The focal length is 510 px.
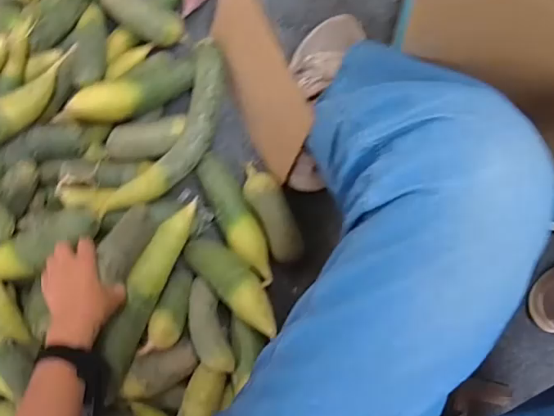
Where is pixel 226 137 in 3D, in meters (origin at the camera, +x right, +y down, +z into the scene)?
(-0.076, -0.104, 0.742)

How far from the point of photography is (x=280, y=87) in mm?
564

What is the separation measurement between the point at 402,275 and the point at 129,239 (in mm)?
435

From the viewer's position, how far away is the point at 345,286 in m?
0.304

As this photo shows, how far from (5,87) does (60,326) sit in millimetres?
413

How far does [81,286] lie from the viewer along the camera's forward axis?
1.707 ft

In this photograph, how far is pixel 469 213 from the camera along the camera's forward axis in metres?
0.249

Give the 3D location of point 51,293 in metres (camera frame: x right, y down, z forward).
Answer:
(-0.259, 0.091, 0.523)

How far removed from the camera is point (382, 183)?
0.293 meters

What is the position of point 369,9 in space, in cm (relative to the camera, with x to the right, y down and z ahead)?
(12.8, -29.9, 70.9)

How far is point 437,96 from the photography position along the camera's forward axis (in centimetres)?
29.0

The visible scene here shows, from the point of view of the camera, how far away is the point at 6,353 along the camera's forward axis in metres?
0.540

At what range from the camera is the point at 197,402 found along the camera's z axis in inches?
25.53

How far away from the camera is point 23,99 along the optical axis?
24.95 inches
